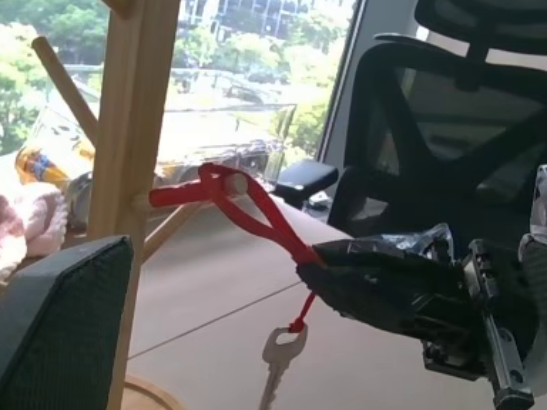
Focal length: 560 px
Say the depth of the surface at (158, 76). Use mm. 246
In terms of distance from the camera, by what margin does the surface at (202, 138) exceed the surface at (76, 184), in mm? 166
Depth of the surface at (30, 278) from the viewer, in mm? 76
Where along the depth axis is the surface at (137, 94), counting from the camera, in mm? 243
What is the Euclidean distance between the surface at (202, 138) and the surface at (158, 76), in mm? 512
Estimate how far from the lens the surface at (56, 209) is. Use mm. 569
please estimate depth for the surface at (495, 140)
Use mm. 1049
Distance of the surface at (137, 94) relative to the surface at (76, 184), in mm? 377
